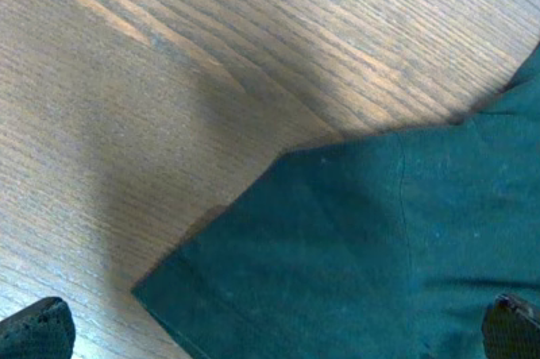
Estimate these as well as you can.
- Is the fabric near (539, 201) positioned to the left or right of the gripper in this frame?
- Right
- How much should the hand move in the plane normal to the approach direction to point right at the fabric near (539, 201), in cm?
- 19 centimeters right / 9 centimeters down
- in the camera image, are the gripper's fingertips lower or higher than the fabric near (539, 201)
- Lower
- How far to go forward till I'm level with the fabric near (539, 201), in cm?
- 20 centimeters
